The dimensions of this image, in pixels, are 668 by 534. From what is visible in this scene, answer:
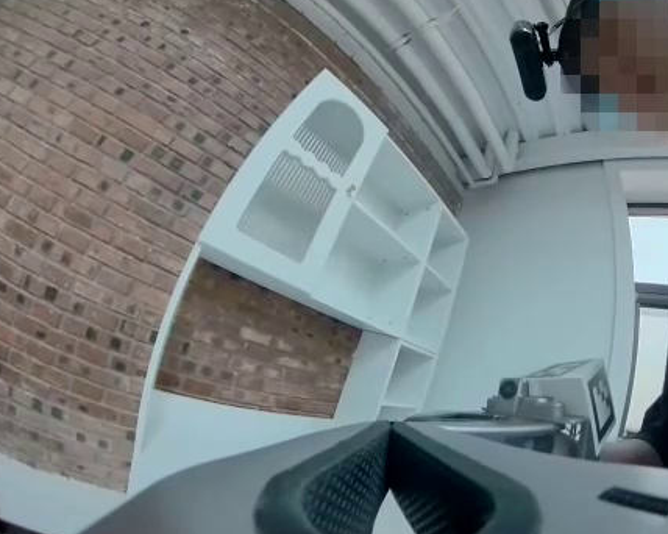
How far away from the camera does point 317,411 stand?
3.027 ft

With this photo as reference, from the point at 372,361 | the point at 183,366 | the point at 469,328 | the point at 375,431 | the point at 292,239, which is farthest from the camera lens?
the point at 469,328

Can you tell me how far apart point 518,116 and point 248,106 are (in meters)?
1.73

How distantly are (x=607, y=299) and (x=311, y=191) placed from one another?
137.3 centimetres

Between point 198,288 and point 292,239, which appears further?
point 198,288

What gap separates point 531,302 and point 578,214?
2.168 feet

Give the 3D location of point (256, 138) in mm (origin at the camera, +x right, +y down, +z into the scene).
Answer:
(-305, -493, 886)

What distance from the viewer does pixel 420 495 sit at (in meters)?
0.06

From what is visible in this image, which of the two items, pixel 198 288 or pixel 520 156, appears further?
pixel 520 156

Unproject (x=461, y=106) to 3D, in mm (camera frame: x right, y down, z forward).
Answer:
(763, -1095, 1297)

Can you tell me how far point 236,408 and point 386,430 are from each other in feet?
2.61

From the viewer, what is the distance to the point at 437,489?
0.06m

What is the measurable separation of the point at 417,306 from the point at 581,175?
1462 mm

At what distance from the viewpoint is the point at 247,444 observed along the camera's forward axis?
668mm

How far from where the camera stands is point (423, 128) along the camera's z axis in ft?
4.76

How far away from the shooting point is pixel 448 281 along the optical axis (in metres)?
1.12

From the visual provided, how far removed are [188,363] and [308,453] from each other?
32.74 inches

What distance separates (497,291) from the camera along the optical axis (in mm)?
1139

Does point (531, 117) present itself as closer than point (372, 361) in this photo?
No

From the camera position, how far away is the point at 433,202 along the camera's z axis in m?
1.02

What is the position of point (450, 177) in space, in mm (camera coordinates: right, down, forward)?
(874, -739, 1690)

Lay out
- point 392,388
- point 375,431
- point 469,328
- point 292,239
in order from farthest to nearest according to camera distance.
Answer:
point 469,328
point 392,388
point 292,239
point 375,431

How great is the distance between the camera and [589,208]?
0.91 meters
